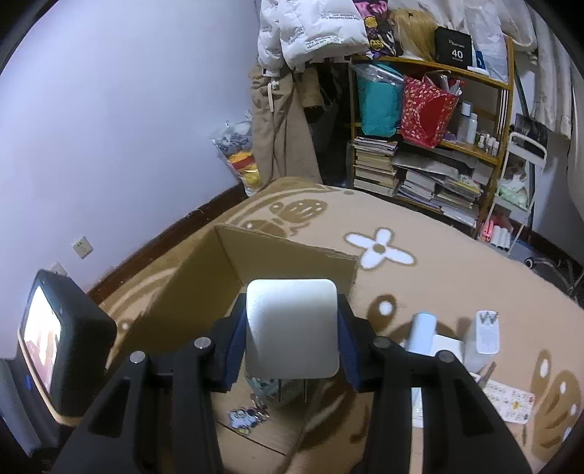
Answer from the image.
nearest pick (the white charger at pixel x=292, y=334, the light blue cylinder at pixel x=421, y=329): white charger
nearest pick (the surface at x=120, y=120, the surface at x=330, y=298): surface at x=330, y=298
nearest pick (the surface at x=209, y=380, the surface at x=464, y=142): surface at x=209, y=380
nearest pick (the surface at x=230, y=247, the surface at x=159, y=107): surface at x=230, y=247
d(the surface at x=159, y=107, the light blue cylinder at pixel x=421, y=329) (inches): 46.1
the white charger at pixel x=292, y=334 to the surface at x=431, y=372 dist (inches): 2.6
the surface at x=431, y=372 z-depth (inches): 2.4
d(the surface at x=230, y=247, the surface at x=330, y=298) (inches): 6.0
